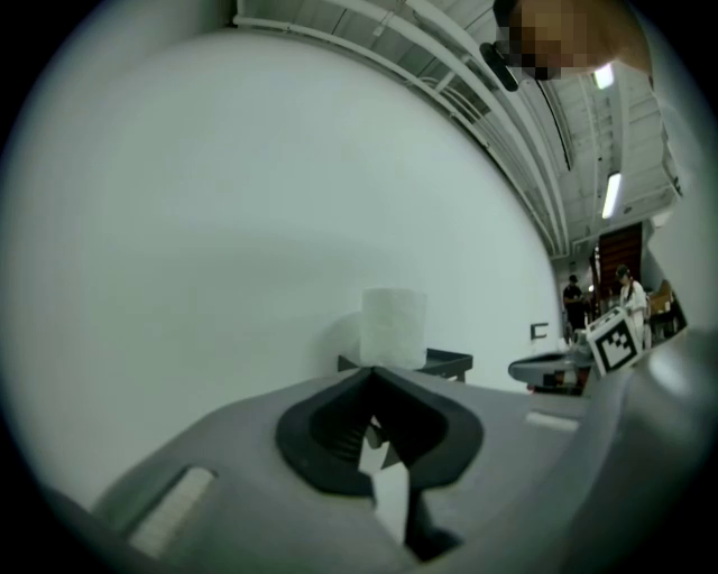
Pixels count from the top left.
Question: Need the farther of point x=394, y=241 and point x=339, y=242 from the camera.
Answer: Point x=394, y=241.

Question: In this image, which is closer: point x=218, y=341 or point x=351, y=233?
Answer: Point x=218, y=341.

Question: Give me the depth of point x=320, y=353. Report lengths in centimetres. Round it.
Answer: 22 centimeters.

Question: Relative to the camera, is point x=241, y=150 nearer than point x=427, y=132? Answer yes or no.
Answer: Yes.

Question: Let me check the distance from point x=339, y=242 to point x=320, y=353. Report lengths in centimetres. Round it.
Answer: 18 centimeters.

Question: How far is it from point x=427, y=132 over to point x=218, y=341 in centimetres? Round it.
Answer: 99 centimeters.

